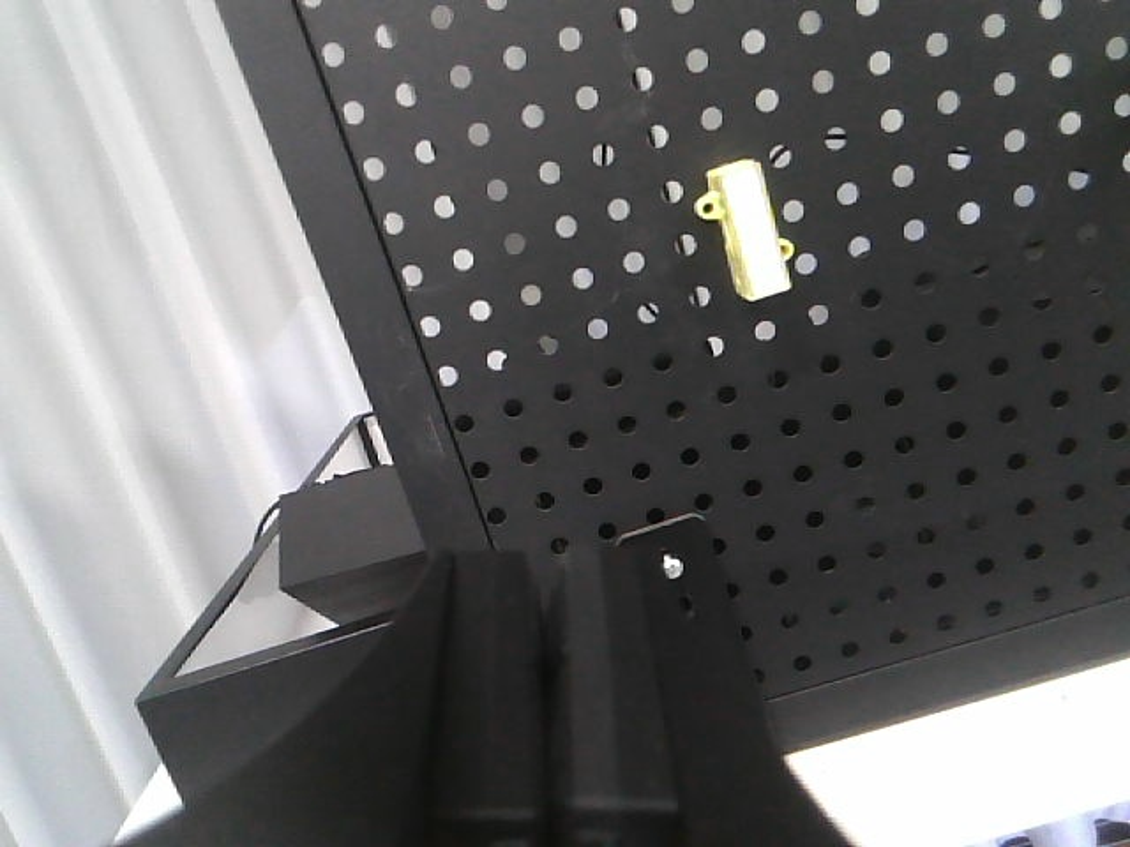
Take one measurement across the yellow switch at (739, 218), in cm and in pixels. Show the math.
Real span ≈ 3.8 cm
Edges: (718, 165), (770, 295)
Span in pixels = sqrt((770 - 718)^2 + (295 - 165)^2) = 140 px
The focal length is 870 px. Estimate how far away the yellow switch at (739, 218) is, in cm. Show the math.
Distance from the camera = focal length * real span / span in pixels = 870 * 3.8 / 140 = 23.6 cm
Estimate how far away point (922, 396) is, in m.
0.268
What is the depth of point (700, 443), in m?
0.270
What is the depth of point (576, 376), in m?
0.261
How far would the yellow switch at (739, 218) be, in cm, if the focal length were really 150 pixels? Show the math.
Distance from the camera = focal length * real span / span in pixels = 150 * 3.8 / 140 = 4.1 cm
